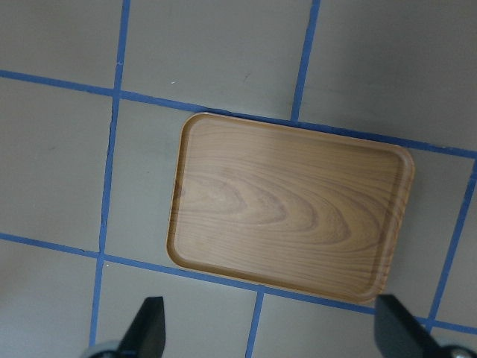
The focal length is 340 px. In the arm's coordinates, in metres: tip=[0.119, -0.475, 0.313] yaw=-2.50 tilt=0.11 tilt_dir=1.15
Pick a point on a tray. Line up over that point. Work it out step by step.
Tray: at (282, 206)
Going straight down, the gripper lands at: (272, 185)
Offset right in the picture ≈ 0.014 m
Offset up in the picture ≈ -0.030 m
Picture right, in the arm's axes = (cos(yaw), sin(yaw)) = (cos(-2.50), sin(-2.50)) = (-0.801, -0.598)
Picture up, in the arm's axes = (-sin(yaw), cos(yaw)) = (0.598, -0.801)
Move = offset right * picture right + offset up * picture up = 0.014 * (-0.801, -0.598) + (-0.030) * (0.598, -0.801) = (-0.029, 0.016) m
Goal = tip + move = (0.119, -0.475) + (-0.029, 0.016) = (0.090, -0.459) m
Length of the move = sqrt((-0.029)^2 + 0.016^2) = 0.033 m
Lined up already (within 0.02 m)? 0.033 >= 0.02, so no
